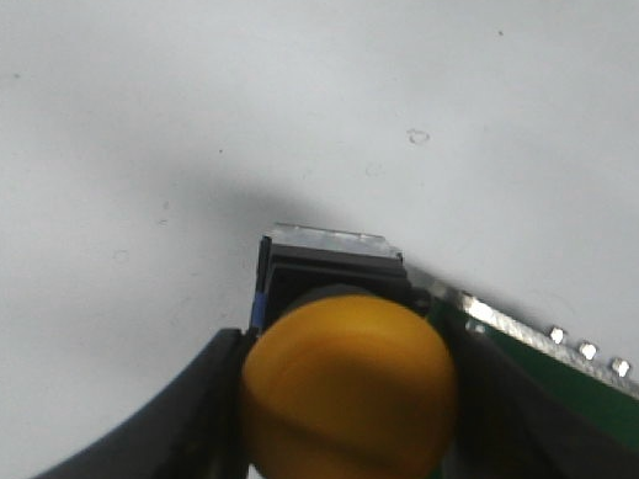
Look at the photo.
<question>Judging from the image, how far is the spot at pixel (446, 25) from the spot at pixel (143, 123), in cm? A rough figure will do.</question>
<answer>13 cm</answer>
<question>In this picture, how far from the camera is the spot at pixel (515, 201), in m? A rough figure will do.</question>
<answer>0.26 m</answer>
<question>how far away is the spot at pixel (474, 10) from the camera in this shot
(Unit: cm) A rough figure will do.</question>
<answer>25 cm</answer>
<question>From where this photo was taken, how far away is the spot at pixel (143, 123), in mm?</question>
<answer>233 mm</answer>
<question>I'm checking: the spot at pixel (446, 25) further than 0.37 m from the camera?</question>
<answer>No</answer>
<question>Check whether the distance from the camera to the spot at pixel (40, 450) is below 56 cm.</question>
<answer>Yes</answer>
